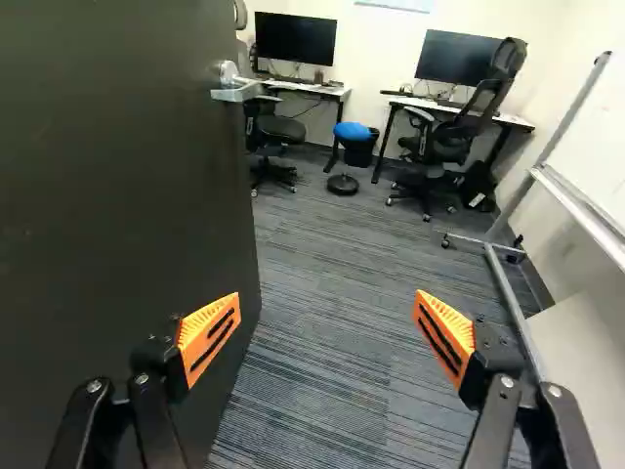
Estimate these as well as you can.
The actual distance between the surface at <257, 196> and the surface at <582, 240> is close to 2.17 m.
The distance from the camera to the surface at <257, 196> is 2.03 m.
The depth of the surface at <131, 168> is 0.30 m.
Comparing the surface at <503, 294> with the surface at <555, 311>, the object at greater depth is the surface at <503, 294>.
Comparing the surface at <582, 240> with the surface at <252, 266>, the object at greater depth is the surface at <582, 240>.
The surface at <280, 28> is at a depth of 2.18 m.
